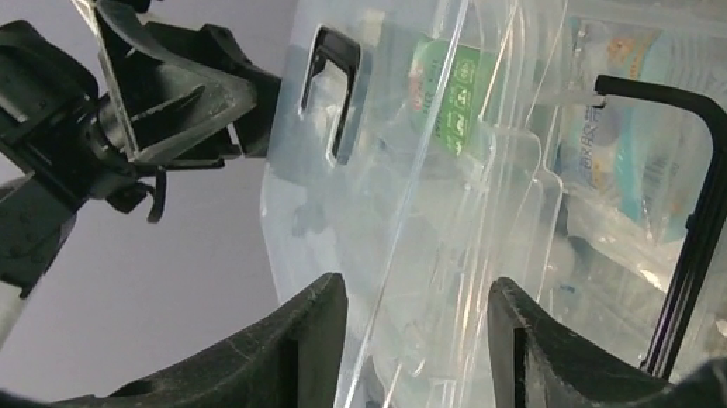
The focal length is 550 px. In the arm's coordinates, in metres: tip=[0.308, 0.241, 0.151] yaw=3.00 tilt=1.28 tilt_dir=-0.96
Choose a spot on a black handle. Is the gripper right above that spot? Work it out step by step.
Black handle: at (723, 176)
Where the gripper would land: (476, 276)
Offset right in the picture ≈ 0.038 m
Offset up in the picture ≈ 0.029 m
Picture right, in the arm's axes = (cos(yaw), sin(yaw)) = (cos(3.00), sin(3.00)) = (-0.990, 0.141)
Picture up, in the arm's axes = (-sin(yaw), cos(yaw)) = (-0.141, -0.990)
Move = offset right × picture right + offset up × picture up = 0.038 × (-0.990, 0.141) + 0.029 × (-0.141, -0.990) = (-0.042, -0.023) m
New position = tip + move = (0.308, 0.241) + (-0.042, -0.023) = (0.266, 0.218) m
Length of the move = √((-0.042)² + (-0.023)²) = 0.048 m
Lined up (within 0.02 m)? 0.048 ≥ 0.02, so no
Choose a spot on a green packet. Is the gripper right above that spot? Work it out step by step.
Green packet: at (470, 78)
Where the gripper would land: (476, 276)
Offset right in the picture ≈ -0.001 m
Offset up in the picture ≈ 0.053 m
Picture right, in the arm's axes = (cos(yaw), sin(yaw)) = (cos(3.00), sin(3.00)) = (-0.990, 0.141)
Picture up, in the arm's axes = (-sin(yaw), cos(yaw)) = (-0.141, -0.990)
Move = offset right × picture right + offset up × picture up = -0.001 × (-0.990, 0.141) + 0.053 × (-0.141, -0.990) = (-0.006, -0.053) m
New position = tip + move = (0.308, 0.241) + (-0.006, -0.053) = (0.302, 0.188) m
Length of the move = √((-0.006)² + (-0.053)²) = 0.053 m
Lined up (within 0.02 m)? 0.053 ≥ 0.02, so no
